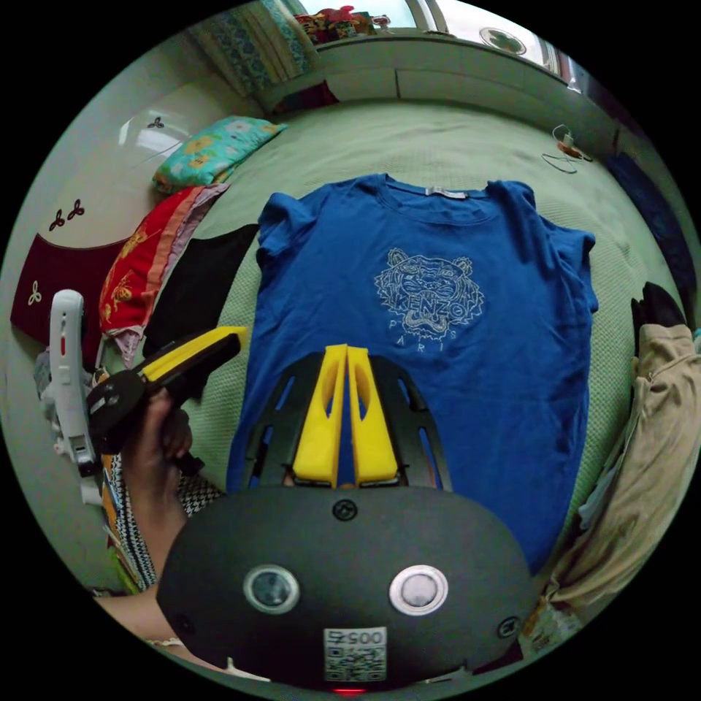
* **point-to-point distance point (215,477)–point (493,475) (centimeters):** 43.4
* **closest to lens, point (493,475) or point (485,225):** point (493,475)
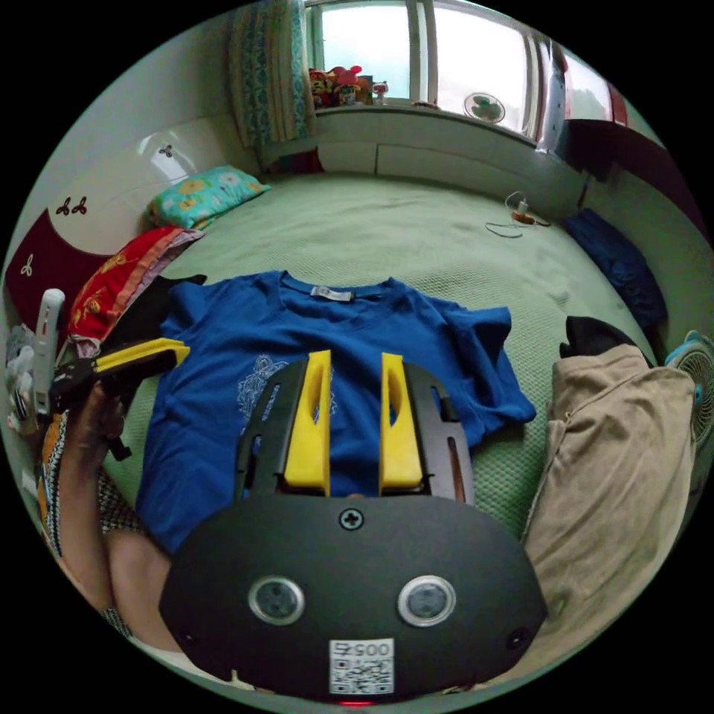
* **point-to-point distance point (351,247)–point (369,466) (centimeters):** 43.7
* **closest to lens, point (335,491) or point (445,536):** point (445,536)
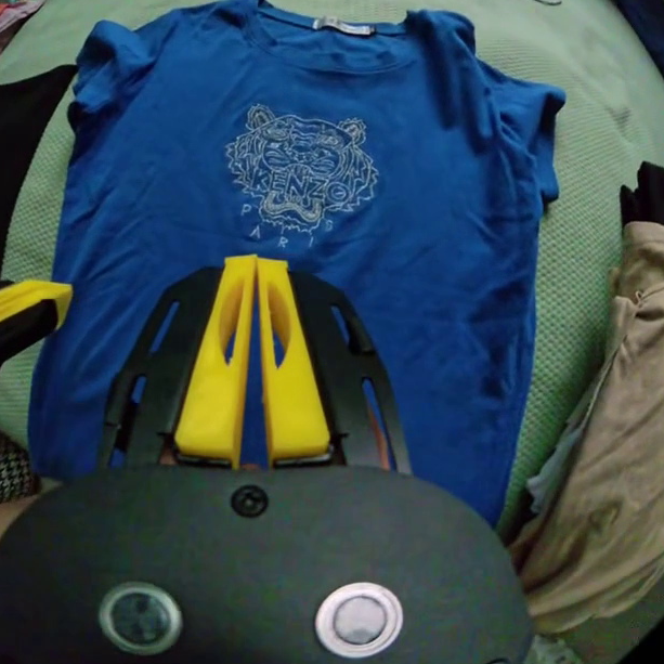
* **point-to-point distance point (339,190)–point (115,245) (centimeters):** 21.6
